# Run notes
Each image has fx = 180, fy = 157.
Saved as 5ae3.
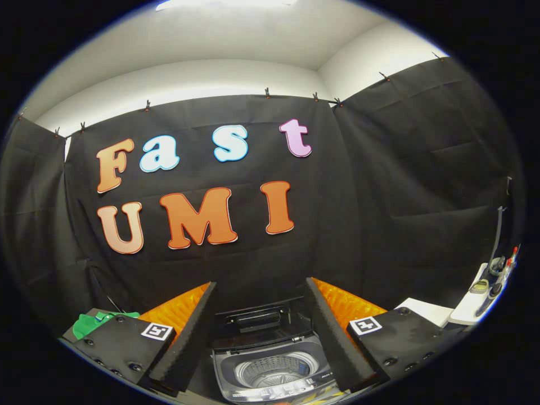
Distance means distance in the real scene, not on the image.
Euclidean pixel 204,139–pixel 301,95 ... 101.1 cm
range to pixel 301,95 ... 135.5 cm
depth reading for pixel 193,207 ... 90.9 cm
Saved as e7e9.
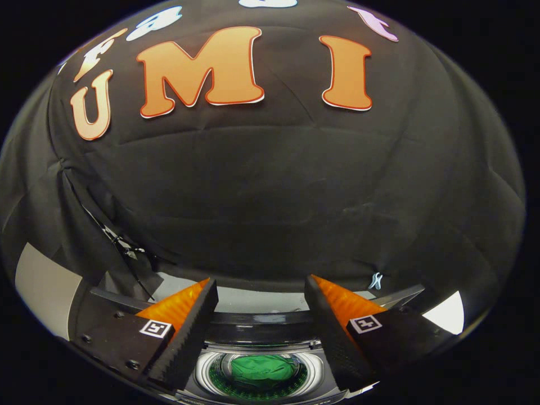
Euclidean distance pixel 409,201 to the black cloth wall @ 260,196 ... 61.5 cm
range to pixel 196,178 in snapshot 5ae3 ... 93.4 cm
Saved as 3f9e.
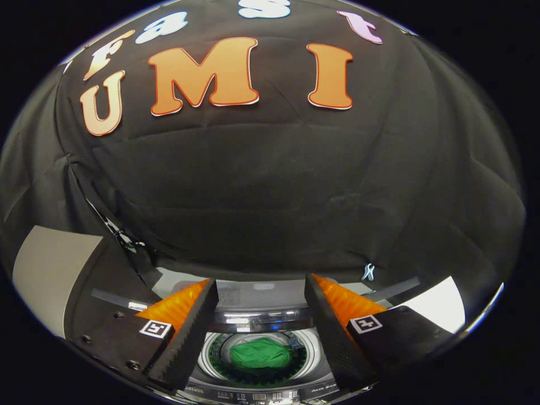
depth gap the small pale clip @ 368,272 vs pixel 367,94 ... 56.5 cm
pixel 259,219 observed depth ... 83.3 cm
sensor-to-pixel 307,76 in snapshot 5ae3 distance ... 144.0 cm
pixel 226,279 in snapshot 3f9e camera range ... 112.8 cm
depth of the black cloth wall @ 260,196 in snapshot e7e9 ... 64.3 cm
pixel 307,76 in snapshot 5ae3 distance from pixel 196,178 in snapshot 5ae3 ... 163.3 cm
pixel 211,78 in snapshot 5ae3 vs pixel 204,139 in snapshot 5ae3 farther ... pixel 211,78 in snapshot 5ae3
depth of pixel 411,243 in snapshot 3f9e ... 75.8 cm
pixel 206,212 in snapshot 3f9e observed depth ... 81.5 cm
